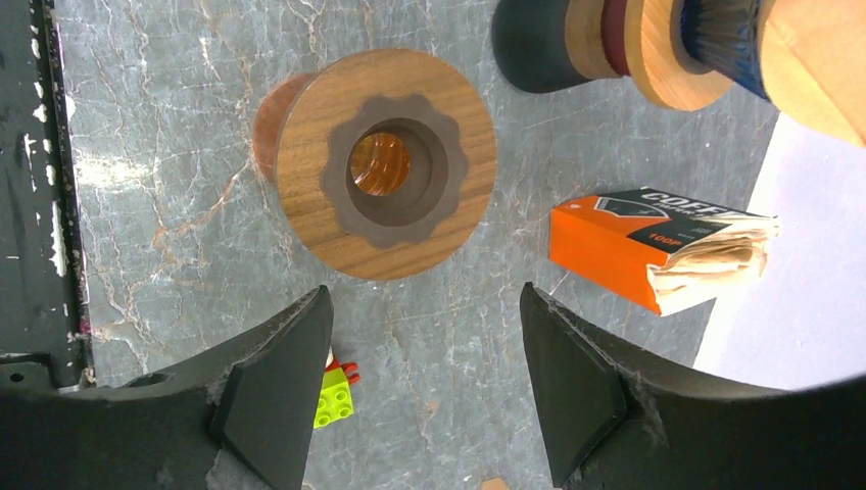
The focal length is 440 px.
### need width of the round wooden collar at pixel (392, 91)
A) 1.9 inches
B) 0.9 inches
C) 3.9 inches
C) 3.9 inches

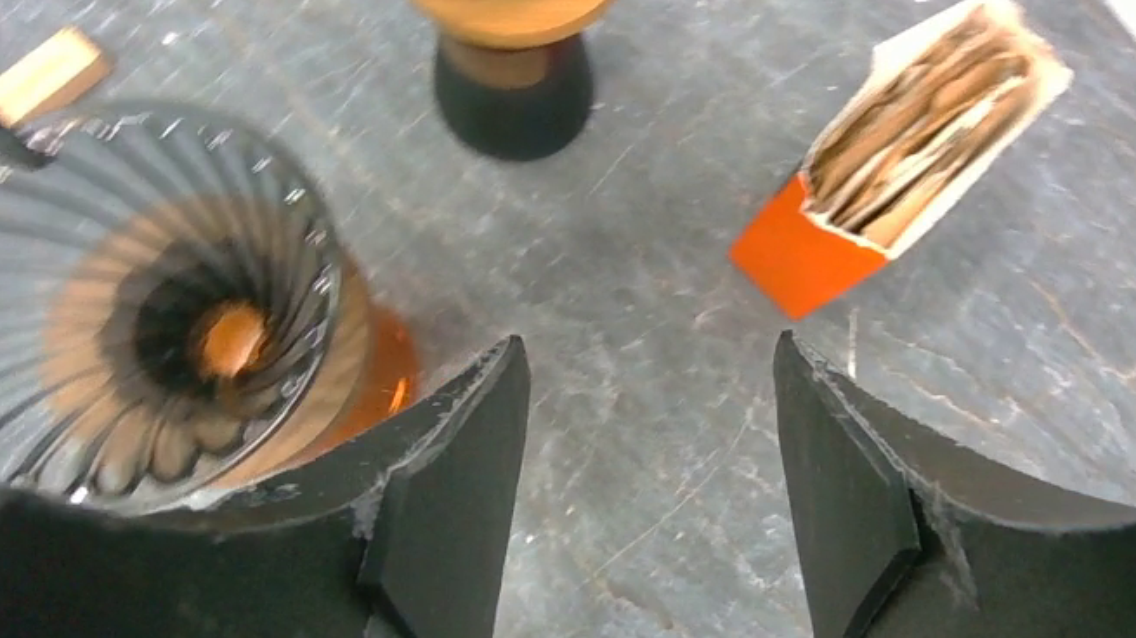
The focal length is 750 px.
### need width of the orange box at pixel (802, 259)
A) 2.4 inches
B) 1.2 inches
A) 2.4 inches

